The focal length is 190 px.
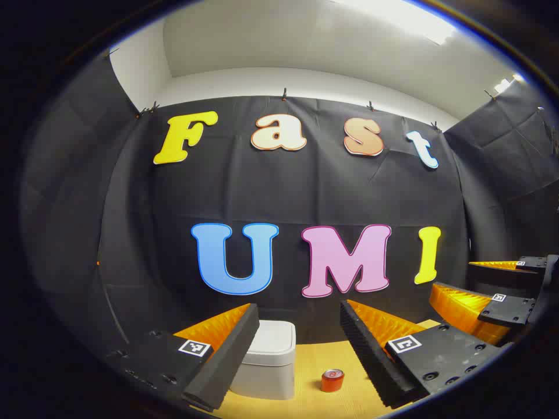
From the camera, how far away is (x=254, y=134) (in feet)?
2.391

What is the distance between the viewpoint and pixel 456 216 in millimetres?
625

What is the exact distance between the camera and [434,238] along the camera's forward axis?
2.040 ft

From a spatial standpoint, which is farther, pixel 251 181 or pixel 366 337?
pixel 251 181

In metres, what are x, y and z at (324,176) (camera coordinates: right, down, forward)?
(0.171, -0.145, 0.690)

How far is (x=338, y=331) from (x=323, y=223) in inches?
21.60

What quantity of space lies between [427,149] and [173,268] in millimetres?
1372

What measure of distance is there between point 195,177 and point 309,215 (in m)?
0.492

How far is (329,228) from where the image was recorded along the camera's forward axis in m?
0.658

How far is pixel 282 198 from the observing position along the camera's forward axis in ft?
2.247

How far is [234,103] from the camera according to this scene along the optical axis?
0.757 m

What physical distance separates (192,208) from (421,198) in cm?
97.7

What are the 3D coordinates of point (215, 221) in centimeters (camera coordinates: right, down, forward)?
(-24.4, 5.0, 68.1)

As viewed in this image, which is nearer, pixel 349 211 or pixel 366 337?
pixel 366 337

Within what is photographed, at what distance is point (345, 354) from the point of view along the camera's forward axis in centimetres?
50.8

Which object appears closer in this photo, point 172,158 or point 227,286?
point 227,286

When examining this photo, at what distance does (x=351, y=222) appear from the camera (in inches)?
26.05
